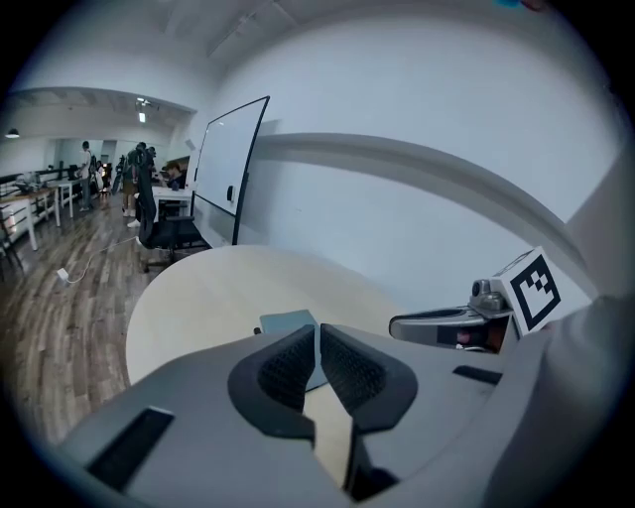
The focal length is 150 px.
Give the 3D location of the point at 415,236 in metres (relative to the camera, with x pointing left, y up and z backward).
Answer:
(-0.525, 0.090, -0.723)

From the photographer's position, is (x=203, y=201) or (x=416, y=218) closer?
(x=416, y=218)

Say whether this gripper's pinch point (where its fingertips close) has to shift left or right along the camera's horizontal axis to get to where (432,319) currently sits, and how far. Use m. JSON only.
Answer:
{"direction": "right", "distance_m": 0.119}

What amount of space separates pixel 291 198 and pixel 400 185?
2.530 feet

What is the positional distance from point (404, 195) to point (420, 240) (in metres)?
0.257

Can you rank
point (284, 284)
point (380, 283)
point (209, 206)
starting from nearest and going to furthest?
1. point (284, 284)
2. point (380, 283)
3. point (209, 206)

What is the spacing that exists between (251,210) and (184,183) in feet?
6.888

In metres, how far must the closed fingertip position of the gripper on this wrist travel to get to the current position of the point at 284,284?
0.500

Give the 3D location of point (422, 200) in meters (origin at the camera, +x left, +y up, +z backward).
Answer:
(-0.553, 0.278, -0.678)

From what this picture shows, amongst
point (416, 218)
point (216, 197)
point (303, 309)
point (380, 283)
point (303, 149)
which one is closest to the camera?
point (303, 309)

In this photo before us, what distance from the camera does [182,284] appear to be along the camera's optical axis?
1.264ft

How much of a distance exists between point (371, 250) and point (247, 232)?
1.233m

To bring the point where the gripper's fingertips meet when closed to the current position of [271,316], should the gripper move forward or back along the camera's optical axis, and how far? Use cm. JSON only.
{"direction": "forward", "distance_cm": 29.6}

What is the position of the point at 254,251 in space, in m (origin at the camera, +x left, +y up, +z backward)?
(0.340, 0.010, -0.775)

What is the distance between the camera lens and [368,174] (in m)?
0.803

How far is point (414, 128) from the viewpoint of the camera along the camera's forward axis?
527mm

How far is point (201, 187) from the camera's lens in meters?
1.339

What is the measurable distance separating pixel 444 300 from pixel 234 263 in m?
1.081

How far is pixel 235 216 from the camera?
1001mm

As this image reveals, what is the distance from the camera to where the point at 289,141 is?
101.8cm

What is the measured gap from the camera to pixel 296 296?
534 mm

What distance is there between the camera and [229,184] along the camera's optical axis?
101.4 centimetres

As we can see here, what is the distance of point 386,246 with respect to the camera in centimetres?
81.3

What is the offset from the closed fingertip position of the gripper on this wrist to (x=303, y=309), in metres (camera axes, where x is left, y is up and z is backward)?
(0.056, -0.133, -0.372)

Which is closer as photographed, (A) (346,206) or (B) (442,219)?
(B) (442,219)

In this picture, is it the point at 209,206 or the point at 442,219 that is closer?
the point at 442,219

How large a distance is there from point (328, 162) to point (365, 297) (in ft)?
2.853
